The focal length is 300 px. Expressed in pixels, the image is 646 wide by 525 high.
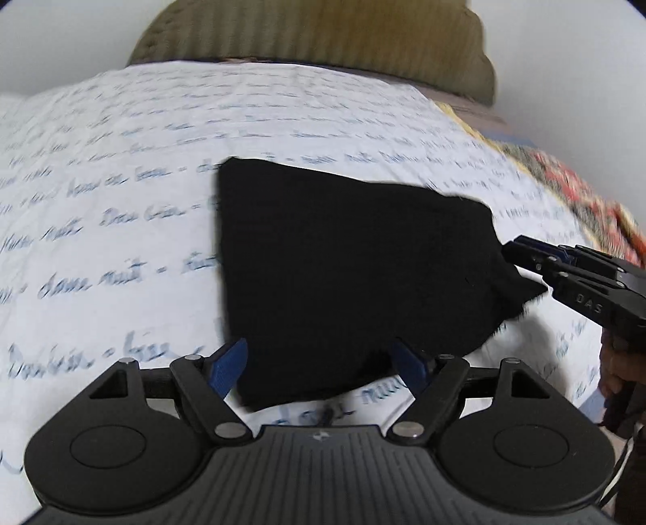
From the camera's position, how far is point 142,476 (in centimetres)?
4.0

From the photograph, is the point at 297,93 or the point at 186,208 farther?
the point at 297,93

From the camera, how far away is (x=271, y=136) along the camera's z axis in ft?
1.22

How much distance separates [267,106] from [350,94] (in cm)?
24.8

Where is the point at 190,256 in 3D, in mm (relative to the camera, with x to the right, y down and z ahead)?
(-101, -8, 218)

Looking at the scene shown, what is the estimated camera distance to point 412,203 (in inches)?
12.52

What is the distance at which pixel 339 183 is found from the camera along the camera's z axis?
31.2 cm

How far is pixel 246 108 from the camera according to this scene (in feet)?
1.40

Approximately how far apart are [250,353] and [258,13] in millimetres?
1133

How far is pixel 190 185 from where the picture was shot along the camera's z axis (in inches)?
10.70

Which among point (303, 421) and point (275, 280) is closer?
point (303, 421)

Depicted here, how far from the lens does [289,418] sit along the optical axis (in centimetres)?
15.6

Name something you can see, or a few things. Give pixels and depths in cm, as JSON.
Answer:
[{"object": "bed", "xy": [120, 161], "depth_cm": 27.4}, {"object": "black pants", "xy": [343, 263], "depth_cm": 23.9}]

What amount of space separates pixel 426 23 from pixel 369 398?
1651 millimetres

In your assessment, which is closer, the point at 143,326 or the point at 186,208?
the point at 143,326

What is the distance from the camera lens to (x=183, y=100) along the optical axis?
408 mm

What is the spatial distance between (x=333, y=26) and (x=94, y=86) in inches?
37.31

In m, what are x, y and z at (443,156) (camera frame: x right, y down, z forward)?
(0.216, -0.196, 0.482)
